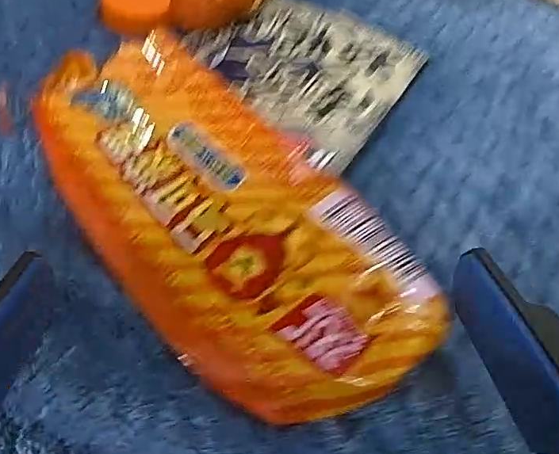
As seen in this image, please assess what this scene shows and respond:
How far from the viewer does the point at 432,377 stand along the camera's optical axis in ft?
0.375

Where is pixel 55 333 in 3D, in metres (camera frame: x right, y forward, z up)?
(-0.057, 0.116, -0.030)

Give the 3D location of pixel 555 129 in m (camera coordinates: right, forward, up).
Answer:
(0.116, 0.179, 0.035)

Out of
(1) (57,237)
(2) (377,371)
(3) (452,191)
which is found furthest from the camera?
(3) (452,191)

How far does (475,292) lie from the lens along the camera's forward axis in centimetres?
10.3

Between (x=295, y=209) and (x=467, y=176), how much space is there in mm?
68

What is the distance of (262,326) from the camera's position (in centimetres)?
11.2

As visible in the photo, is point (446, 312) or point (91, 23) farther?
point (91, 23)

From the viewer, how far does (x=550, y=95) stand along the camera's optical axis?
0.191 metres

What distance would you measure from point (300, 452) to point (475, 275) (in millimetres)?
55

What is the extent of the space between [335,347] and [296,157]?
0.203ft

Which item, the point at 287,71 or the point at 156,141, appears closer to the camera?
the point at 156,141

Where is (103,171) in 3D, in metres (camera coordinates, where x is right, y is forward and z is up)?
(-0.052, 0.137, 0.015)

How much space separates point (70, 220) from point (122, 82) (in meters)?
0.052

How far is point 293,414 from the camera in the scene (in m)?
0.104

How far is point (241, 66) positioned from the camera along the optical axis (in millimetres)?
179

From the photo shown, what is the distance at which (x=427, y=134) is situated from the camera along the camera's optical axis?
0.172 m

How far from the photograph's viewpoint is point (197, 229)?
0.424 feet

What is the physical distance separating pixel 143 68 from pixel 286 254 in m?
0.086

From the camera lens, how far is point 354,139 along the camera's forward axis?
15.5 centimetres

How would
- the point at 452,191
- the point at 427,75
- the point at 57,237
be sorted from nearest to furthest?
the point at 57,237 → the point at 452,191 → the point at 427,75

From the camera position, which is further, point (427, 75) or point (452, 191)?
point (427, 75)

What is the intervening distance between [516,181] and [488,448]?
0.316 feet
